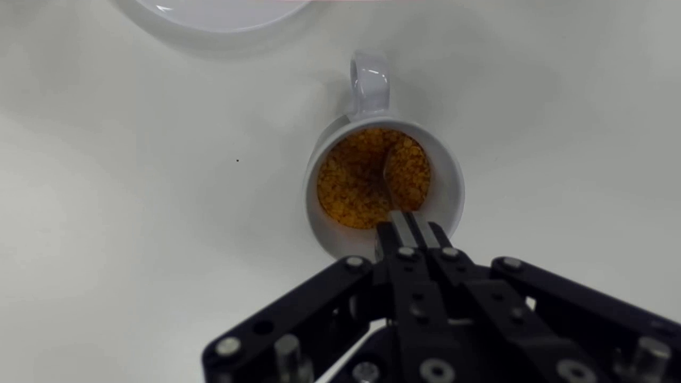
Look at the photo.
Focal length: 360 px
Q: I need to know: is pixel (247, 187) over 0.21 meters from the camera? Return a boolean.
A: True
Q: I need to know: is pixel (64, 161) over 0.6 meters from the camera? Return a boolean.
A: False
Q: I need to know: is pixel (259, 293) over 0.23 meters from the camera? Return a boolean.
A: True
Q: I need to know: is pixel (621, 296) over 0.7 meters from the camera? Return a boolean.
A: False
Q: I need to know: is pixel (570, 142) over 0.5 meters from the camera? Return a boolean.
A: False
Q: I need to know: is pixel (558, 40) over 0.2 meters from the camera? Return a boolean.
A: True
